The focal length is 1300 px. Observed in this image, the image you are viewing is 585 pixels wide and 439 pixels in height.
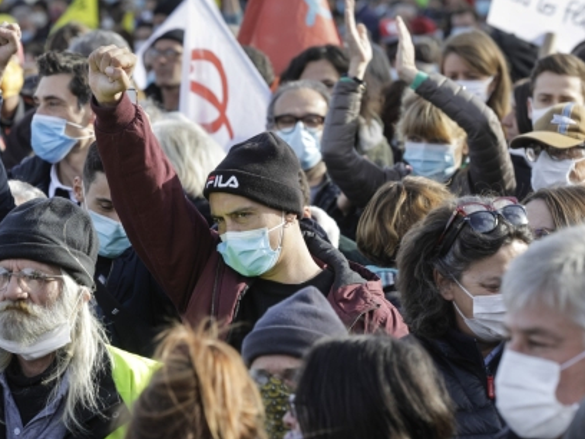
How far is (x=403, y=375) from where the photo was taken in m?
3.09

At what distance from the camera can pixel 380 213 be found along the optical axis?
205 inches

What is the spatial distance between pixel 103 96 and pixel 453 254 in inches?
50.2

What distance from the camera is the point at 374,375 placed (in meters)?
3.06

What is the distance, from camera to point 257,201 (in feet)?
14.9

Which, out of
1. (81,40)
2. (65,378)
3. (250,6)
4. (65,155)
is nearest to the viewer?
(65,378)

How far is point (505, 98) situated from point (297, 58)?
1.41 m

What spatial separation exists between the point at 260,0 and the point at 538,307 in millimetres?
6621

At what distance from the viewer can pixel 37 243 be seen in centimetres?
413

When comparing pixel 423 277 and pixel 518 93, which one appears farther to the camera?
pixel 518 93

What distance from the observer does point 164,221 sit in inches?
176

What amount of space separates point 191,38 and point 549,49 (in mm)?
2865

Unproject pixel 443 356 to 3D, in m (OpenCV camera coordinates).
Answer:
(0.48, 0.44, 4.14)

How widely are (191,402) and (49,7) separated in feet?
65.6

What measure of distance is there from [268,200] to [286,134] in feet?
7.52

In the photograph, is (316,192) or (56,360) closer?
(56,360)

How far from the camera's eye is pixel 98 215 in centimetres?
534

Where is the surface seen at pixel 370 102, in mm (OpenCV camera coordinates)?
(459, -686, 7660)

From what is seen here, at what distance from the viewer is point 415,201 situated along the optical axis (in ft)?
17.0

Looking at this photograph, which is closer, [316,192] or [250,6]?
[316,192]

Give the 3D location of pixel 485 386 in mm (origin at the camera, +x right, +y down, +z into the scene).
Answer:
(602, 521, 4063)

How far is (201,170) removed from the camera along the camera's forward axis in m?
5.66

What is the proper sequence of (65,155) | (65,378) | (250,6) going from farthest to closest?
(250,6) > (65,155) > (65,378)
